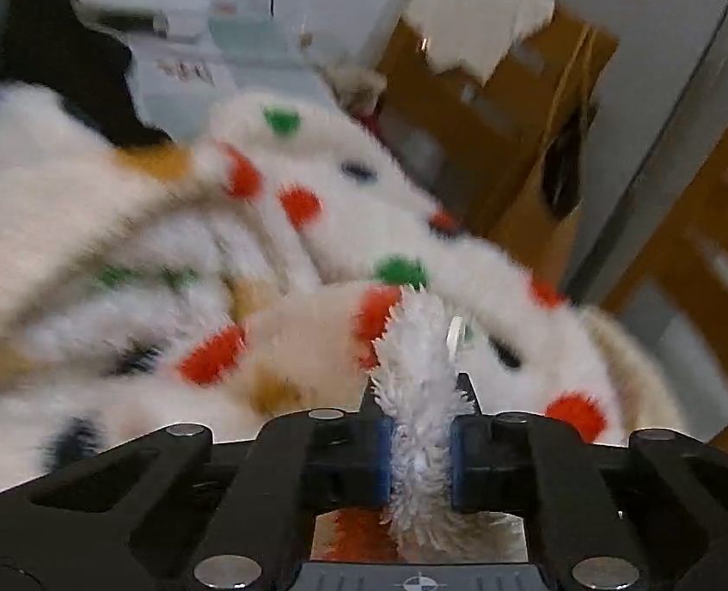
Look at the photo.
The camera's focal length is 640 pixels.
Q: how far away is point (32, 112) from the camera in this shot
[cm] Answer in JSON.
A: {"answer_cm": 24.8}
Q: How far would I have to move to get from point (350, 468) to point (259, 62) in a straight line? [cm] Answer in JSON.
A: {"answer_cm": 64.4}
Q: Find the depth of point (618, 263). [cm] Answer in JSON.
A: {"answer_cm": 118.8}
Q: Is point (298, 218) more distant from the camera than 80 centimeters? Answer in JSON.
A: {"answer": false}
Q: Could you figure out which of point (350, 468) and point (287, 51) is farther away? Answer in JSON.
A: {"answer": "point (287, 51)"}
Q: Is point (259, 62) set back farther from the camera than point (591, 265)? Answer in JSON.
A: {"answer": false}
Q: What is the true 3D distance from point (298, 218) to point (591, 265)? [cm] Answer in JSON.
A: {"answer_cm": 100.7}
